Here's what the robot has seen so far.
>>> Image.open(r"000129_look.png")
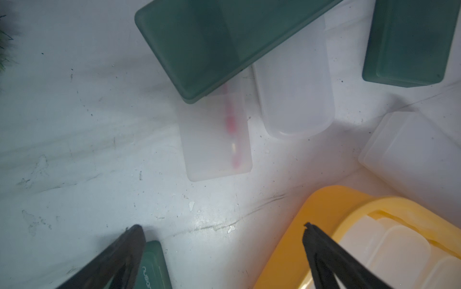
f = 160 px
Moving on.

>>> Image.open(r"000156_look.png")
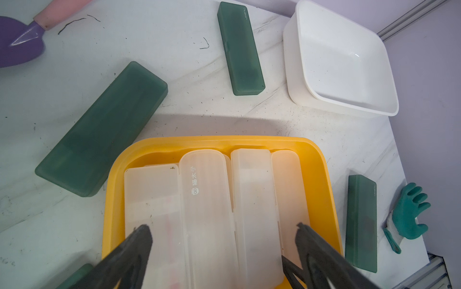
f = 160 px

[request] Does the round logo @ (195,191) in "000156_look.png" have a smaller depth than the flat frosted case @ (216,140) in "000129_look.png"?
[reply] No
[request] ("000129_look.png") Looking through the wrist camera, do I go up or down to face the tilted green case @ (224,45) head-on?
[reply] Up
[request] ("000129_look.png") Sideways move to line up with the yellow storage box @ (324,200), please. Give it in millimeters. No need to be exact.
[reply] Right 96 millimetres
